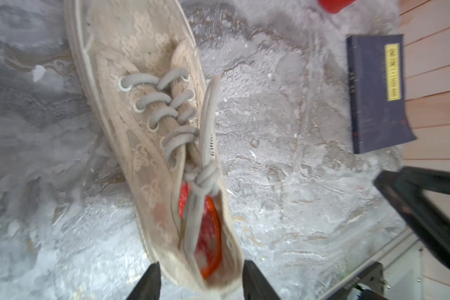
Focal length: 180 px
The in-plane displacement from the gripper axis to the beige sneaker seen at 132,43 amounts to 50 mm left and 102 mm up.
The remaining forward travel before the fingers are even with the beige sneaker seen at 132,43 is 94 mm.
